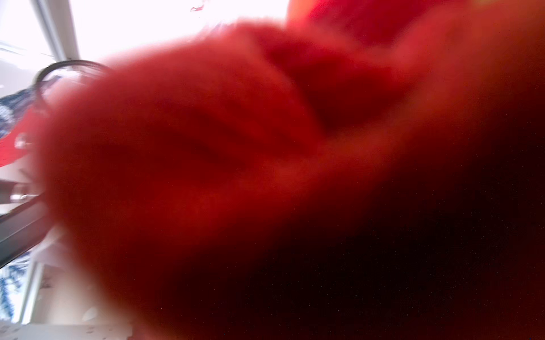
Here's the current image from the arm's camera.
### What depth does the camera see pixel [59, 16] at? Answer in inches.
Pixel [59, 16] sits about 21.6 inches away.

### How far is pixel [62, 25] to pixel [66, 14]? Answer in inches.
About 1.8 inches.

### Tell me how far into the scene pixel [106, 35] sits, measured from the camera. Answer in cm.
Estimated at 61.6 centimeters.

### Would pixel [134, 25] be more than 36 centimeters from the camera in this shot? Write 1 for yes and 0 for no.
1

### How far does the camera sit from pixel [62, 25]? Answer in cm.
The camera is 56.8 centimeters from pixel [62, 25].

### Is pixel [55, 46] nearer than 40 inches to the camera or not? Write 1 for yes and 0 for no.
1

